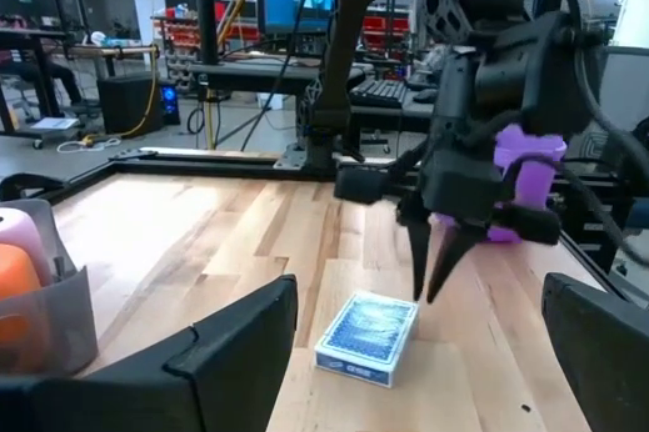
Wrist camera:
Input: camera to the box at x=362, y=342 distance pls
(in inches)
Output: Close to 13.2 in.
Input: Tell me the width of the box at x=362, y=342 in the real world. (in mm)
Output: 66 mm
